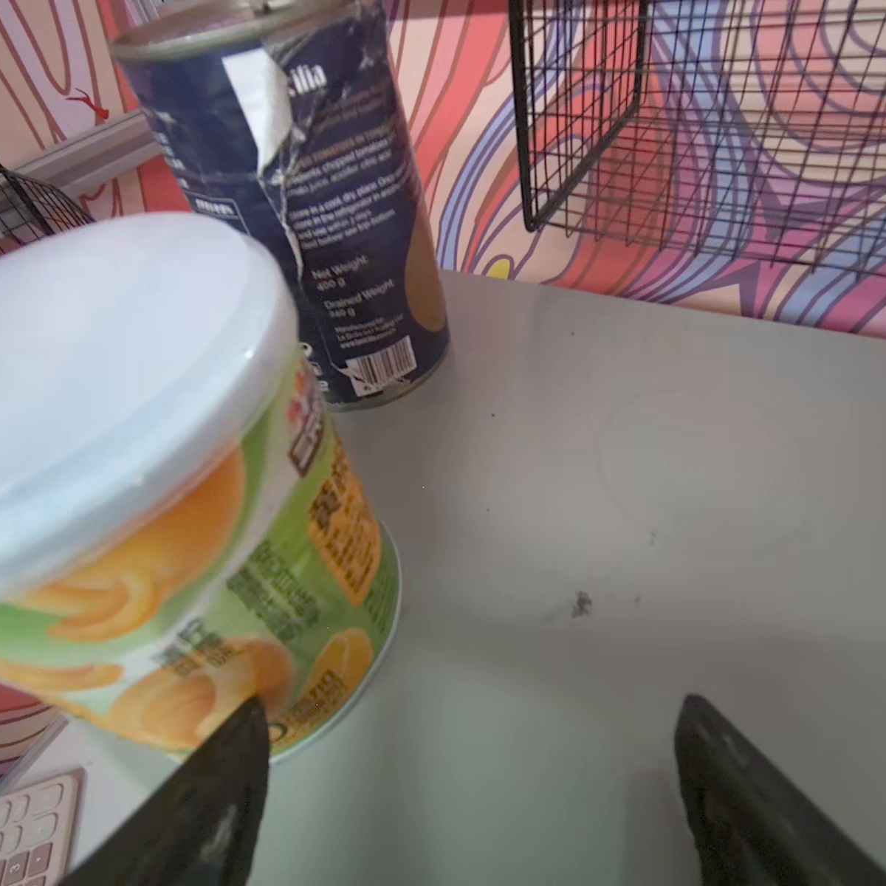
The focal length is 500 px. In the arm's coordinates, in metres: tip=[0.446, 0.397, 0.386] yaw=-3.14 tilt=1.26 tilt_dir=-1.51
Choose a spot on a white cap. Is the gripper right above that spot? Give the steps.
White cap: at (2, 426)
Spot straight below the gripper: (472, 756)
Offset right in the picture ~ -0.049 m
Offset up in the picture ~ 0.016 m
Picture right, in the arm's axes = (cos(yaw), sin(yaw)) = (cos(-3.14), sin(-3.14)) = (-1.000, -0.002)
Picture up, in the arm's axes = (-sin(yaw), cos(yaw)) = (0.002, -1.000)
Move = offset right * picture right + offset up * picture up = -0.049 * (-1.000, -0.002) + 0.016 * (0.002, -1.000) = (0.049, -0.016) m
New position = tip + move = (0.446, 0.397) + (0.049, -0.016) = (0.495, 0.381) m
Length of the move = sqrt(0.049**2 + (-0.016)**2) = 0.052 m
Lined up (within 0.02 m)? 0.052 >= 0.02, so no
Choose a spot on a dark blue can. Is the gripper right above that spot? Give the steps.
Dark blue can: at (268, 97)
Spot straight below the gripper: (472, 756)
Offset right in the picture ~ -0.032 m
Offset up in the picture ~ 0.105 m
Picture right, in the arm's axes = (cos(yaw), sin(yaw)) = (cos(-3.14), sin(-3.14)) = (-1.000, -0.002)
Picture up, in the arm's axes = (-sin(yaw), cos(yaw)) = (0.002, -1.000)
Move = offset right * picture right + offset up * picture up = -0.032 * (-1.000, -0.002) + 0.105 * (0.002, -1.000) = (0.032, -0.105) m
New position = tip + move = (0.446, 0.397) + (0.032, -0.105) = (0.478, 0.292) m
Length of the move = sqrt(0.032**2 + (-0.105)**2) = 0.110 m
Lined up (within 0.02 m)? 0.110 >= 0.02, so no
